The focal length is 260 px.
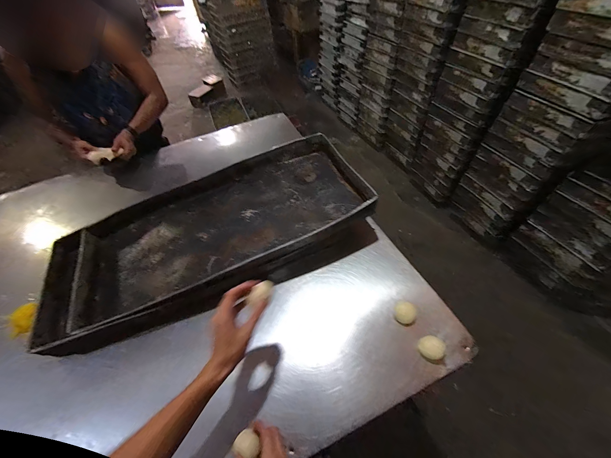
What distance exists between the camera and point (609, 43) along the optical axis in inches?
34.40

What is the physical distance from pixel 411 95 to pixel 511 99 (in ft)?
2.046

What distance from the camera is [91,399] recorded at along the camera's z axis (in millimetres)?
580

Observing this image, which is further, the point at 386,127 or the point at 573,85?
the point at 386,127

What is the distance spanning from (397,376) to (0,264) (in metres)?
1.176

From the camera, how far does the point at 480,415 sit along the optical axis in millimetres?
1136

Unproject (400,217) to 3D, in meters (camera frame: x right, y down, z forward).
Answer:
(0.688, -0.081, 1.892)

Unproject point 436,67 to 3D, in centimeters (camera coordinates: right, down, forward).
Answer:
(72.1, -89.4, 144.7)

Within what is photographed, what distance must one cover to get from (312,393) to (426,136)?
5.388 feet

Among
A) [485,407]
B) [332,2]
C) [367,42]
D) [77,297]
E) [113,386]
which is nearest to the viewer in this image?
[113,386]

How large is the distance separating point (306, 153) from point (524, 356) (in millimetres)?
1513

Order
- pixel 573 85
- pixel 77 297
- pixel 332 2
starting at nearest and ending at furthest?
pixel 77 297, pixel 573 85, pixel 332 2

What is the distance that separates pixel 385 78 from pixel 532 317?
169.1cm

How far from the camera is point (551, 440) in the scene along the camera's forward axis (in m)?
1.033

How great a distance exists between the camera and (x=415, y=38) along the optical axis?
1.485 metres

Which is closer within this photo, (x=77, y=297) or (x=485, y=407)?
(x=77, y=297)

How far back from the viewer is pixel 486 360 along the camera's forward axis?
1.455m

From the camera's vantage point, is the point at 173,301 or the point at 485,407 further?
the point at 485,407

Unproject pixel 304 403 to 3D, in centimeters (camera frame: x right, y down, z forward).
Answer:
(-0.1, 35.9, 53.9)

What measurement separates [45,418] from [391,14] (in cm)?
232.1

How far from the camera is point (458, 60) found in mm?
1341

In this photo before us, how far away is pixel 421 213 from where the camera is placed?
1802mm

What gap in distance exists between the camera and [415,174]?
186.4 centimetres
